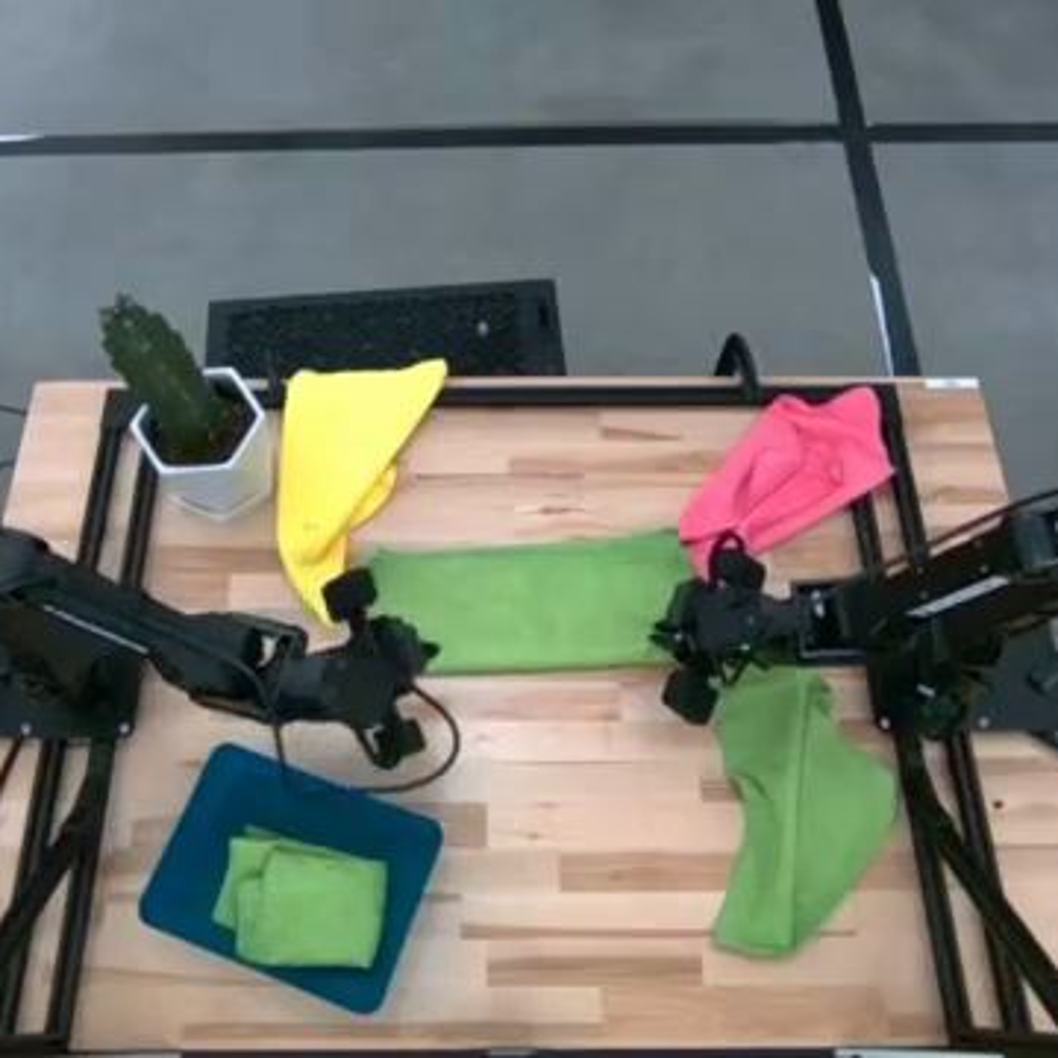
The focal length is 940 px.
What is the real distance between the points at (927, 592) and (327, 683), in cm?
50.1
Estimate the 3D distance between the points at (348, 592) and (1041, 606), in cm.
61.0
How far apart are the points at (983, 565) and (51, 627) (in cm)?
81.0
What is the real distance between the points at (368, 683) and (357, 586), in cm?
14.3
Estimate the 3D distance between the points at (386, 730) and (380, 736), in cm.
1.2
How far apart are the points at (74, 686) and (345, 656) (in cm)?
31.8
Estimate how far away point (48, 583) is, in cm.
68.6
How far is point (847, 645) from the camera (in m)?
0.845
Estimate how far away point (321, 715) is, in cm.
76.5
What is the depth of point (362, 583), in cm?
89.4
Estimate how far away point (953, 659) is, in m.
0.880
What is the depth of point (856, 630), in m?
0.835
